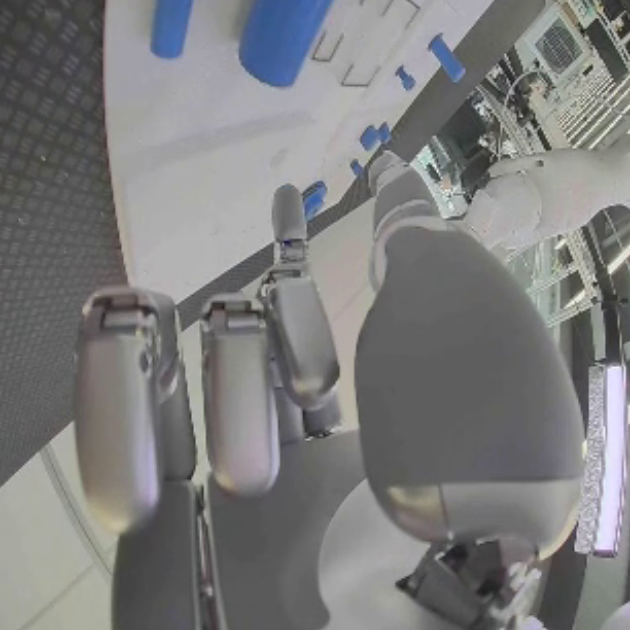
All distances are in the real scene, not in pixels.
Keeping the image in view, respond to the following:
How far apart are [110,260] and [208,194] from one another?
89 millimetres

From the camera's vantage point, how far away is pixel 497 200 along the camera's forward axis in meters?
0.310

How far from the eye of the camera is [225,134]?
0.167 m

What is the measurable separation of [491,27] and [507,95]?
1.368 ft

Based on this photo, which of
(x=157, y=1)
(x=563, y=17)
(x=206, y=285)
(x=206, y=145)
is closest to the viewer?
(x=157, y=1)

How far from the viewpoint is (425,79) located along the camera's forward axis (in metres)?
0.278

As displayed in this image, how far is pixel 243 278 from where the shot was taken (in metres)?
0.480

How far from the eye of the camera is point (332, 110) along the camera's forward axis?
0.740 ft

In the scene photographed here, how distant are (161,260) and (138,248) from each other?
0.039 meters

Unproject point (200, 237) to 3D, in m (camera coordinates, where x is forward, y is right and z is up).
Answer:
(0.260, -0.114, 0.058)

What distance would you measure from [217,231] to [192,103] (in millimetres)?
155

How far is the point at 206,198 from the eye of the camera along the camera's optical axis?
0.704ft

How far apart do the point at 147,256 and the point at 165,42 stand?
0.166m

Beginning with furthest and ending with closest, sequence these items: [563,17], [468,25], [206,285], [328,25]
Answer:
[563,17]
[206,285]
[468,25]
[328,25]

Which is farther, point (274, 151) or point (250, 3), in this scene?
point (274, 151)

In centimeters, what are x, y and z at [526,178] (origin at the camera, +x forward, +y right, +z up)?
(30.2, 30.1, 15.1)

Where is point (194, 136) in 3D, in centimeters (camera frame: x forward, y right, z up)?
(14.9, -7.7, 8.5)

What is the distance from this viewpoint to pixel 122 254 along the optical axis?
0.184 meters

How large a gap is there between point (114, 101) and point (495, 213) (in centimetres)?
40.2

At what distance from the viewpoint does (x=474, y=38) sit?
26.7 cm

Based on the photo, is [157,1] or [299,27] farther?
[299,27]

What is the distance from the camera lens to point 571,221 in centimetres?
29.1

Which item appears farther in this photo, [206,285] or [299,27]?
[206,285]
